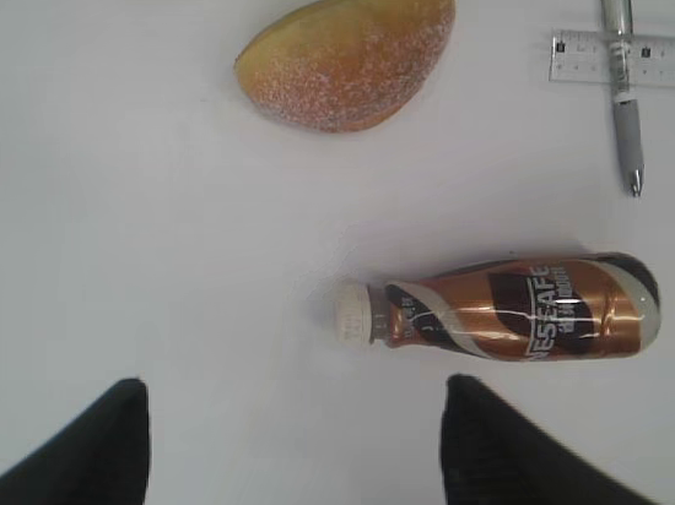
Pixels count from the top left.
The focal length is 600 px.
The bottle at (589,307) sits 24 centimeters from the gripper's fingertips.
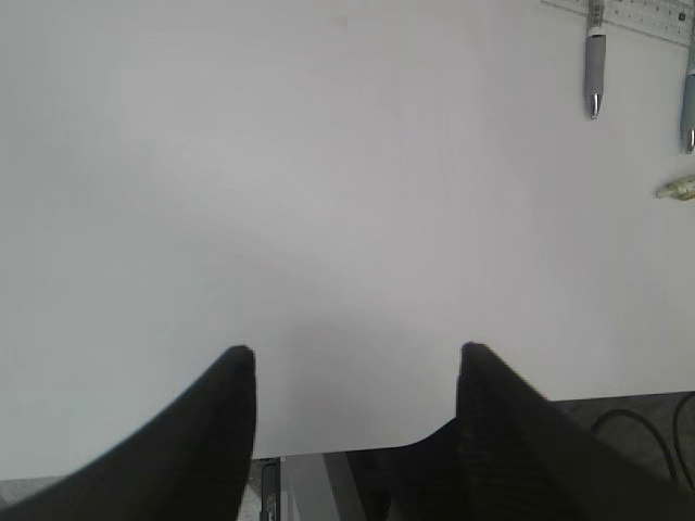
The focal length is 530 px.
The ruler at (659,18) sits 39 centimeters from the gripper's fingertips.
